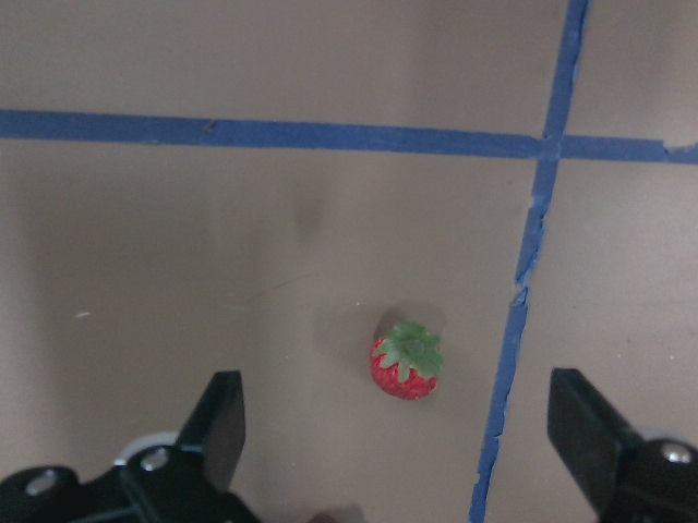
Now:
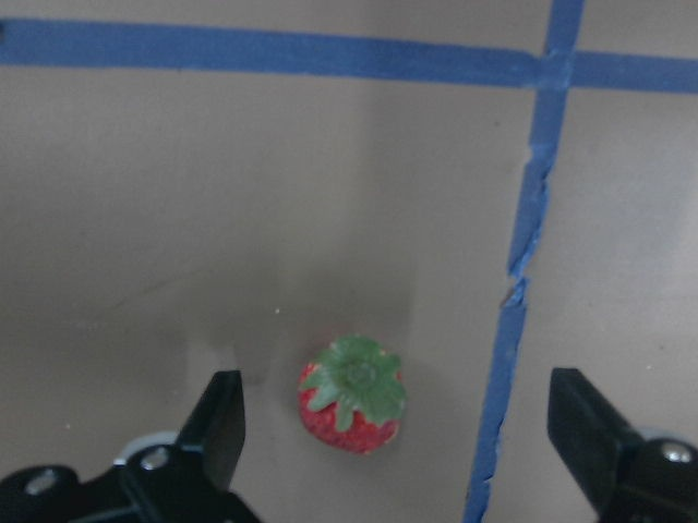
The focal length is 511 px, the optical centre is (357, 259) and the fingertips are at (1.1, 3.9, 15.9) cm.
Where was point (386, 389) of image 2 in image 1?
[431, 357]
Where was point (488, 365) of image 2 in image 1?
[499, 348]
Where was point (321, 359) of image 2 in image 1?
[387, 335]
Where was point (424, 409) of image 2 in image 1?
[452, 378]
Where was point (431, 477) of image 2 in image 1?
[455, 431]
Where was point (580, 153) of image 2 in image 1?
[567, 201]
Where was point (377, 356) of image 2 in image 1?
[425, 335]
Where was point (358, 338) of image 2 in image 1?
[412, 323]
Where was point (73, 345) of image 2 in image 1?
[228, 321]
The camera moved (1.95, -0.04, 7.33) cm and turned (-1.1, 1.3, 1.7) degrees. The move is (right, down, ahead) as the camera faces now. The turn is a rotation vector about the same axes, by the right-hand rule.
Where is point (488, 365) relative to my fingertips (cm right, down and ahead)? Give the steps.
Match in image 1: (499, 348)
Lens distortion: small
Corrected for the turn = (499, 348) rotated by (1.1, -1.3, -1.7) degrees = (489, 333)
Disparity in y = 333 − 365 = -32 px
Pixels from centre = 333 − 259 = 74 px
Depth = (focal length × move down − pixels from centre × move ahead) / disparity = (511 × (-0.04) − 74 × 7.33) / (-32) = (-20.44 − 542.42) / (-32) = -562.86 / (-32) = 17.6 cm
Right of the camera = (x − centre x) × depth / focal length = (488 − 357) × 17.6 / 511 = 4.5 cm
Down from the camera = (y − centre y) × depth / focal length = (365 − 259) × 17.6 / 511 = 3.7 cm
Offset = (right, down, depth) − fingertips = (4.5, 3.7, 17.6) − (1.1, 3.9, 15.9) = (3.4, -0.2, 1.7) cm
Between the fingers? no
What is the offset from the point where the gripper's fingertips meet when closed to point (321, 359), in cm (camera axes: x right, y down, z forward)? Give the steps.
Match in image 1: (387, 335)
Lens distortion: small
Corrected for the turn = (387, 335) rotated by (1.1, -1.3, -1.7) degrees = (377, 324)
Disparity in x = 377 − 321 = 56 px
Pixels from centre = 377 − 357 = 20 px
Depth = (focal length × move right − pixels from centre × move ahead) / disparity = (511 × 1.95 − 20 × 7.33) / 56 = (996.45 − 146.6) / 56 = 849.85 / 56 = 15.2 cm
Right of the camera = (x − centre x) × depth / focal length = (321 − 357) × 15.2 / 511 = -1.1 cm
Down from the camera = (y − centre y) × depth / focal length = (359 − 259) × 15.2 / 511 = 3.0 cm
Offset = (right, down, depth) − fingertips = (-1.1, 3.0, 15.2) − (1.1, 3.9, 15.9) = (-2.2, -0.9, -0.7) cm
Between the fingers? maybe
